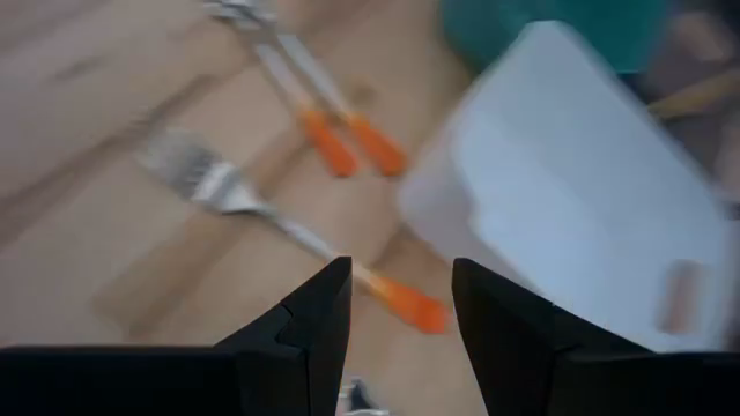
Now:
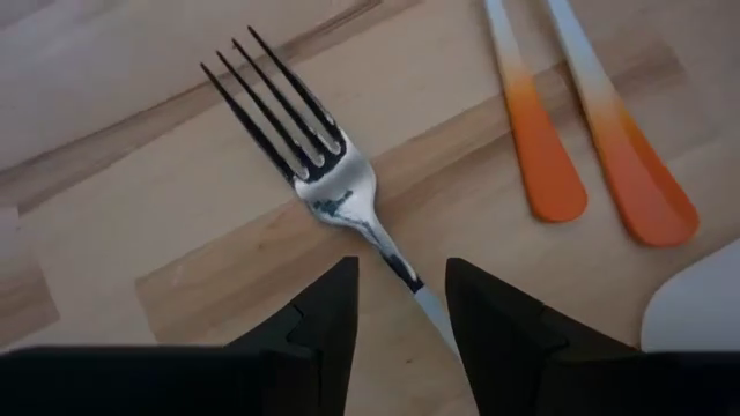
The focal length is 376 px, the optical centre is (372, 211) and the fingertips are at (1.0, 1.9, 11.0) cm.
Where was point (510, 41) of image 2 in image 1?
[294, 89]
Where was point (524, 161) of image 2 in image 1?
[322, 151]
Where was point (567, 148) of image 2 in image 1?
[338, 140]
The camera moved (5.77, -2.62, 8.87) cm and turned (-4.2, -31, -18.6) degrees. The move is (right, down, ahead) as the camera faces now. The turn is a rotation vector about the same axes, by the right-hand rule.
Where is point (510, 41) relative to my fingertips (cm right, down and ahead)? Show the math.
Match in image 1: (294, 89)
Lens distortion: small
Without the rotation = (294, 89) rotated by (4.2, 31, 18.6) degrees = (555, 63)
Shift in x = 555 − 510 = 45 px
Pixels from centre = 555 − 372 = 183 px
Depth = (focal length × move right − pixels from centre × move ahead) / shift = (376 × 5.77 − 183 × 8.87) / 45 = (2169.52 − 1623.21) / 45 = 546.31 / 45 = 12.1 cm
Right of the camera = (x − centre x) × depth / focal length = (510 − 372) × 12.1 / 376 = 4.4 cm
Down from the camera = (y − centre y) × depth / focal length = (41 − 211) × 12.1 / 376 = -5.5 cm
From the fingertips = (right, down, depth) − fingertips = (4.4, -5.5, 12.1) − (1.0, 1.9, 11.0) = (3.4, -7.4, 1.1) cm
Is that point where the fingertips would close? no
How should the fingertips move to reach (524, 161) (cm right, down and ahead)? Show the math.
Match in image 1: (322, 151)
Lens distortion: small
Without the rotation = (322, 151) rotated by (4.2, 31, 18.6) degrees = (563, 137)
Shift in x = 563 − 524 = 39 px
Pixels from centre = 563 − 372 = 191 px
Depth = (focal length × move right − pixels from centre × move ahead) / shift = (376 × 5.77 − 191 × 8.87) / 39 = (2169.52 − 1694.17) / 39 = 475.35 / 39 = 12.2 cm
Right of the camera = (x − centre x) × depth / focal length = (524 − 372) × 12.2 / 376 = 4.9 cm
Down from the camera = (y − centre y) × depth / focal length = (161 − 211) × 12.2 / 376 = -1.6 cm
From the fingertips = (right, down, depth) − fingertips = (4.9, -1.6, 12.2) − (1.0, 1.9, 11.0) = (3.9, -3.5, 1.2) cm
Is that point where the fingertips would close? no
